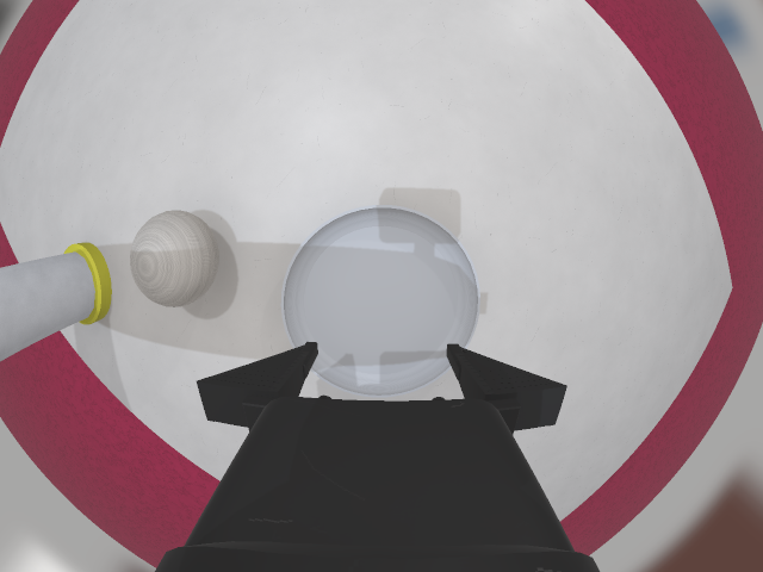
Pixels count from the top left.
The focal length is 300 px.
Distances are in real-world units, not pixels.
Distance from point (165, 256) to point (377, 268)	15.6 centimeters
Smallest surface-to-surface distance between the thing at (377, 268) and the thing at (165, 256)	5.3 centimeters
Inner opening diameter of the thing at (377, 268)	15.3 centimeters
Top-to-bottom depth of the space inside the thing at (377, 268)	1.4 centimeters
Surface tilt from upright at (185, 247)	38°
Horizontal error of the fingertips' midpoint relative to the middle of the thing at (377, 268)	0.6 centimeters
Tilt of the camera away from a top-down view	12°
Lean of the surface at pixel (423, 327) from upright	90°
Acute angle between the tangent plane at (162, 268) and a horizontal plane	22°
